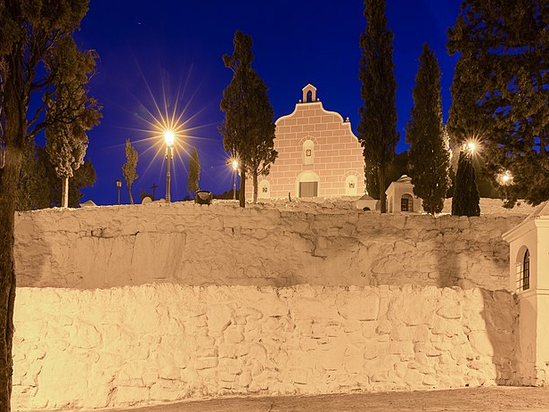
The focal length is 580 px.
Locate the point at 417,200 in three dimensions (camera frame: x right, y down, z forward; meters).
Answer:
(7.71, -0.31, 31.15)

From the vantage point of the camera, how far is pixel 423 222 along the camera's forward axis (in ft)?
60.1

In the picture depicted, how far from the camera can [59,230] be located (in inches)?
742

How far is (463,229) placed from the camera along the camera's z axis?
18056mm

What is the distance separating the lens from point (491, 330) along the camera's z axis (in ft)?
36.7

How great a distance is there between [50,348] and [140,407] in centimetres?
223

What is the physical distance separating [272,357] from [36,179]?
2631 cm

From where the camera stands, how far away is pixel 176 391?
10.9 m

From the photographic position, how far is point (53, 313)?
11639mm

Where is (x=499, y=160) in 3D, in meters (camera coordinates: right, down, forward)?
(7.09, -1.42, 18.11)

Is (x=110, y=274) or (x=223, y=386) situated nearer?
(x=223, y=386)

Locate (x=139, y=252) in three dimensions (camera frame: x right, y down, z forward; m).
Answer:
(-4.09, 1.43, 17.94)

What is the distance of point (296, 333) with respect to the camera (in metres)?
11.2

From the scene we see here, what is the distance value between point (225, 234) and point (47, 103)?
961 centimetres

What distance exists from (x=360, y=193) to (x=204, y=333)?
30.2 metres

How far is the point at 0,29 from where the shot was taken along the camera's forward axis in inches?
301

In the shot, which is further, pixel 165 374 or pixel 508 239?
pixel 508 239

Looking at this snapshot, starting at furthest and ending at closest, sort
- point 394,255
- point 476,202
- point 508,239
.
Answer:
point 476,202
point 394,255
point 508,239

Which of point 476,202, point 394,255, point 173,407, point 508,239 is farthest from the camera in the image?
point 476,202

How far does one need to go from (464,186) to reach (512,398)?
17.4 m

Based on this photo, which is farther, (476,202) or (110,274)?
(476,202)

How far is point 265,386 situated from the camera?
10.9 metres

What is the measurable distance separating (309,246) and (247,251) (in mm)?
1891
